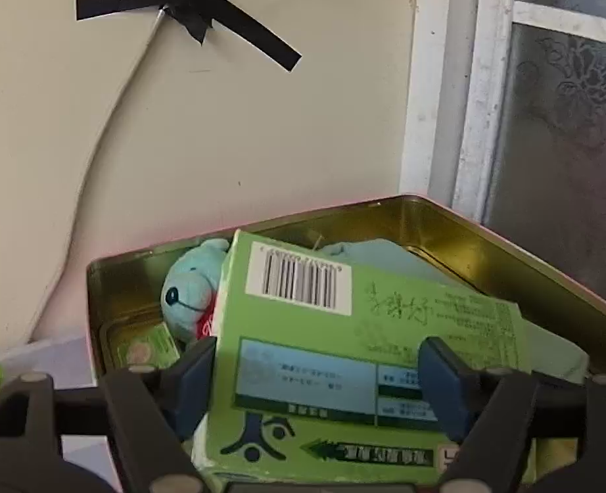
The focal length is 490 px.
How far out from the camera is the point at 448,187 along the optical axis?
1.791 ft

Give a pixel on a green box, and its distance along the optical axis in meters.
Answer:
[333, 336], 0.135 meters

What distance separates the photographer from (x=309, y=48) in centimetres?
41.1

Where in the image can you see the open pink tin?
(563, 271)

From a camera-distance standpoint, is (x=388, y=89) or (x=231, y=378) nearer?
(x=231, y=378)

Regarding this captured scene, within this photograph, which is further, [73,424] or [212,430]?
[212,430]

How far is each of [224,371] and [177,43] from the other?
0.295 m

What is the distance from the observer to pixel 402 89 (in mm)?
499

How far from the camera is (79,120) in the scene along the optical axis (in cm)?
31.9

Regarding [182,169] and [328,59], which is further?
[328,59]

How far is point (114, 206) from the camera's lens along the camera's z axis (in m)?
0.364

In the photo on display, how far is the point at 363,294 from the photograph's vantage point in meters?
0.148

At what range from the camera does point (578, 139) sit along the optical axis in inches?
16.28

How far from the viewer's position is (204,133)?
1.265 ft

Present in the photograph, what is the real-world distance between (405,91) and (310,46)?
0.139 metres

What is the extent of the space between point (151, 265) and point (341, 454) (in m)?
0.281

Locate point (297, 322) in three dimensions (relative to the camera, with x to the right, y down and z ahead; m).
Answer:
(-0.002, 0.021, 0.134)

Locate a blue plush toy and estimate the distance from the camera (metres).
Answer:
(188, 297), 0.309 metres

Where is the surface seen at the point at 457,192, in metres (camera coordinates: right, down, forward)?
(0.177, -0.062, 0.544)

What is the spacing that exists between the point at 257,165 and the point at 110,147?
0.447 ft
